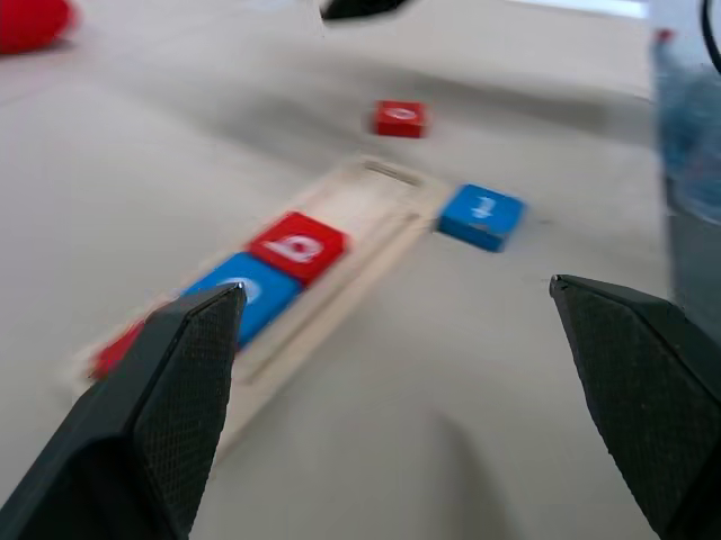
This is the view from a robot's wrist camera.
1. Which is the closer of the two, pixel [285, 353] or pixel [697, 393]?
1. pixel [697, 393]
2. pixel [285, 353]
1
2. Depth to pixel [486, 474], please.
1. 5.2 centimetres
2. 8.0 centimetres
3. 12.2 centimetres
3
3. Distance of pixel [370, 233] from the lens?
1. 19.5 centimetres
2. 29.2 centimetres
1
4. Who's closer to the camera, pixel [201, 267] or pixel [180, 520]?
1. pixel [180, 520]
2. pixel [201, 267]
1
